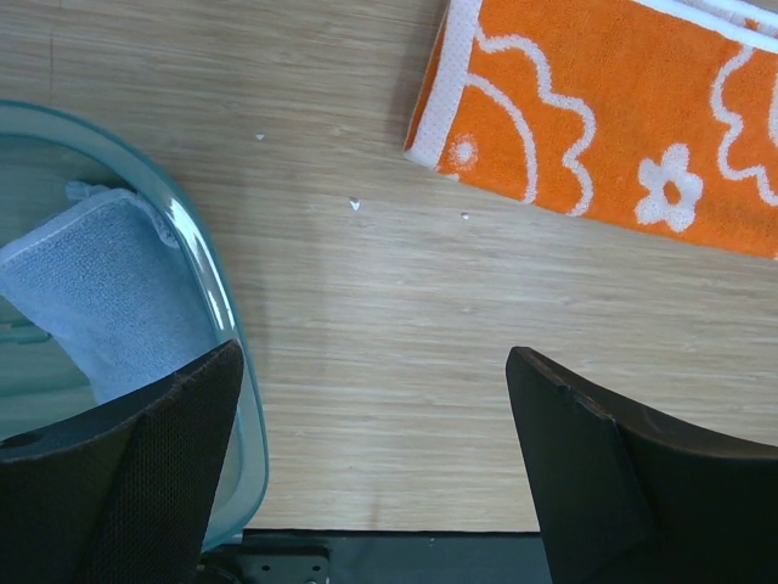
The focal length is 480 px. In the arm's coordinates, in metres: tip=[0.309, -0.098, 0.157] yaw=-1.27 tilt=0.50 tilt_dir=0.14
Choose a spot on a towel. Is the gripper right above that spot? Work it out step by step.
Towel: pixel (620, 112)
Where the gripper would land: (359, 233)
Error right in the picture ≈ 0.145 m
Error up in the picture ≈ 0.069 m
Picture right, in the arm's axes = (cos(yaw), sin(yaw)) = (cos(-1.27), sin(-1.27)) = (0.296, -0.955)
Picture up, in the arm's axes = (-sin(yaw), cos(yaw)) = (0.955, 0.296)
Move = error right · picture right + error up · picture up = 0.145 · (0.296, -0.955) + 0.069 · (0.955, 0.296) = (0.109, -0.118) m
Target = tip + move = (0.309, -0.098) + (0.109, -0.118) = (0.418, -0.216) m
Distance to move = √(0.109² + (-0.118)²) = 0.161 m
Lined up (within 0.02 m)? 0.161 ≥ 0.02, so no
